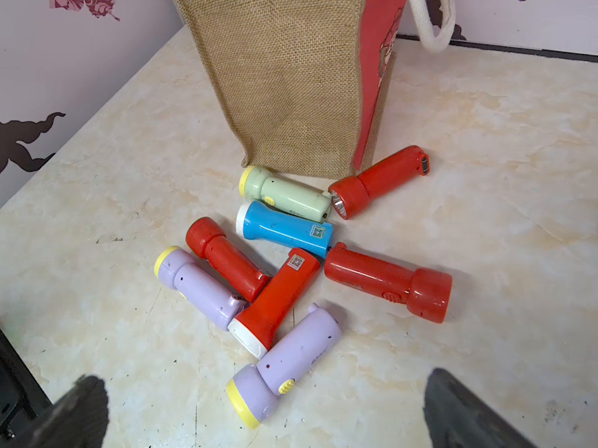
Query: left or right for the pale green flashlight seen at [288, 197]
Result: To bring the tool in line with the pale green flashlight seen at [288, 197], nudge it right.
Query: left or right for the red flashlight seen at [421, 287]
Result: To bring the tool in line with the red flashlight seen at [421, 287], nudge it right.
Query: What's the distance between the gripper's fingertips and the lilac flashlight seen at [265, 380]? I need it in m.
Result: The Euclidean distance from the gripper fingertips to the lilac flashlight seen at [265, 380] is 0.236 metres.
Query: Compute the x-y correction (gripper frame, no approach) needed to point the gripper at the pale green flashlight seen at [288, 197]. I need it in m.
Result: The in-plane displacement from the gripper axis to the pale green flashlight seen at [288, 197] amounts to 0.026 metres to the right and 0.086 metres down.
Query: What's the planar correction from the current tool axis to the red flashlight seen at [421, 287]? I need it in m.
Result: The sideways and vertical offset from the gripper's axis to the red flashlight seen at [421, 287] is 0.146 metres to the right and 0.115 metres down.
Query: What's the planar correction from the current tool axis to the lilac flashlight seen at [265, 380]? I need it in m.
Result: The in-plane displacement from the gripper axis to the lilac flashlight seen at [265, 380] amounts to 0.002 metres to the left and 0.186 metres down.
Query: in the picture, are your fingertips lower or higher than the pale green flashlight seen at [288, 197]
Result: In the picture, the fingertips appear lower than the pale green flashlight seen at [288, 197].
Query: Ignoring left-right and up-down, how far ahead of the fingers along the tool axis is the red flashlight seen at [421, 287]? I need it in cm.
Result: The fingertips would draw level with the red flashlight seen at [421, 287] after a forward move of 18.5 centimetres.
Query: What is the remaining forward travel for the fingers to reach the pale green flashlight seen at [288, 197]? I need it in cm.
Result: Counting only the direction the gripper points, the pale green flashlight seen at [288, 197] is ahead of the jaw tips by 31.5 centimetres.
